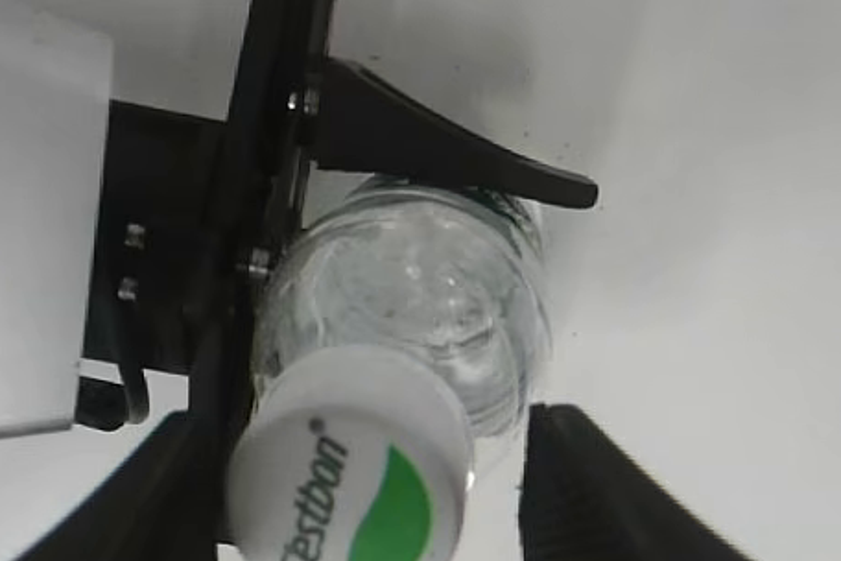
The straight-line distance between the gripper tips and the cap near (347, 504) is 0.8 in.
